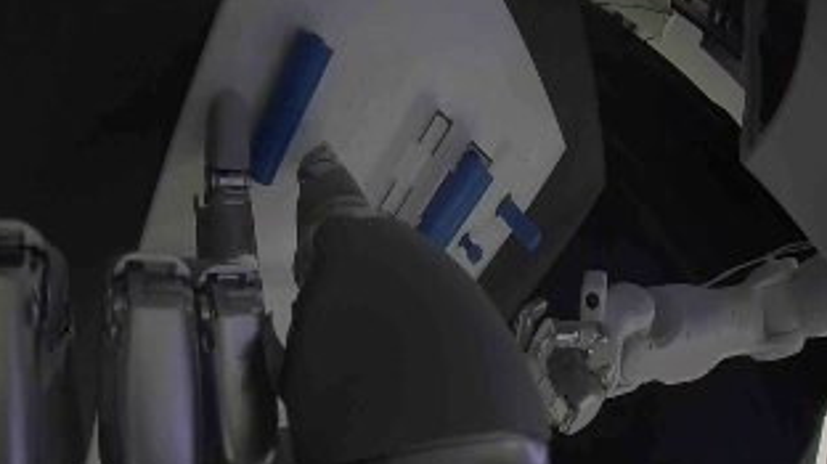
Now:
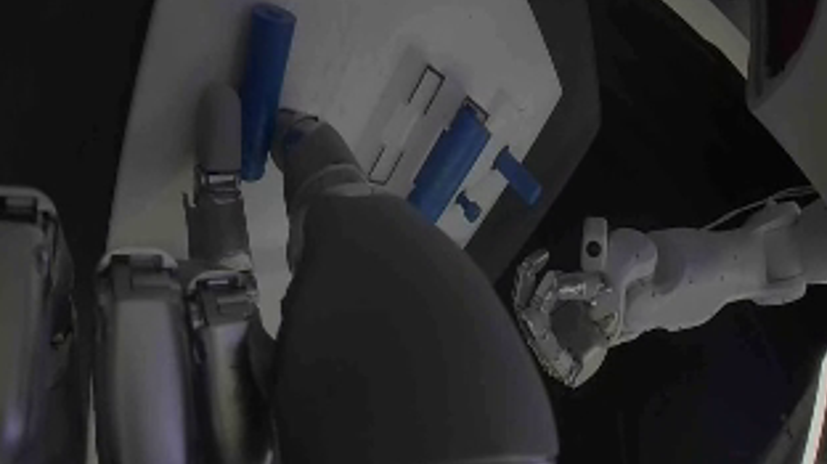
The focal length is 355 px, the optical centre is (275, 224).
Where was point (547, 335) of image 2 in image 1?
[543, 381]
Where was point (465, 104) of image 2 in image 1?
[470, 149]
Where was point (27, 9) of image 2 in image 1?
[99, 17]
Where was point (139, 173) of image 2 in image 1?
[178, 178]
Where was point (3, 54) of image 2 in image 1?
[73, 52]
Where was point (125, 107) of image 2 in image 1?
[173, 117]
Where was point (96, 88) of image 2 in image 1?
[150, 96]
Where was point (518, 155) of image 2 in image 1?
[521, 204]
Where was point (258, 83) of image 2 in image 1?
[290, 110]
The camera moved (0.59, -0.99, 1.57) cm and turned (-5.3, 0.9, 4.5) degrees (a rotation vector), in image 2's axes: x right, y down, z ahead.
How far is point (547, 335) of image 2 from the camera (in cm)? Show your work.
Same point in image 1: (543, 381)
Lens distortion: too large to triangulate
Estimated depth ≈ 28.3 cm
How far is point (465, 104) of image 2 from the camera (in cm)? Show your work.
Same point in image 1: (470, 149)
Lens distortion: too large to triangulate
Estimated depth ≈ 17.0 cm
